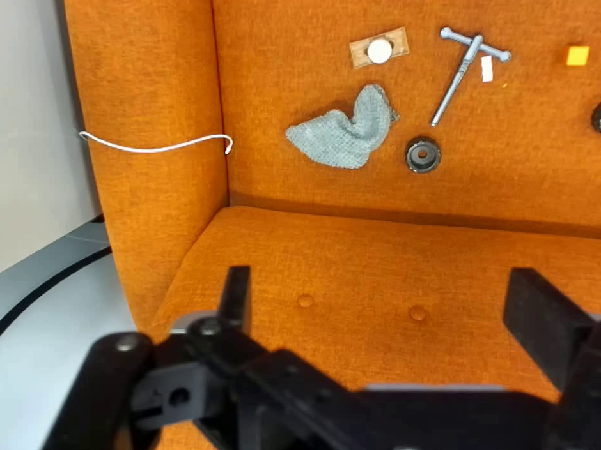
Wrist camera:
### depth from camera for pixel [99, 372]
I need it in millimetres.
It's 98 millimetres away.

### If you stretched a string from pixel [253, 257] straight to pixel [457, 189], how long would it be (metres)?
Roughly 0.390 metres.

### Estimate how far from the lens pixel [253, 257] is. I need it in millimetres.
The camera is 816 millimetres from pixel [253, 257].

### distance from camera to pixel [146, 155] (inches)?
Looks like 32.0 inches.

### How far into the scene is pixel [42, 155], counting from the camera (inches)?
Estimated at 30.5 inches.

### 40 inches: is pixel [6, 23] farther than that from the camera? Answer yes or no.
No.

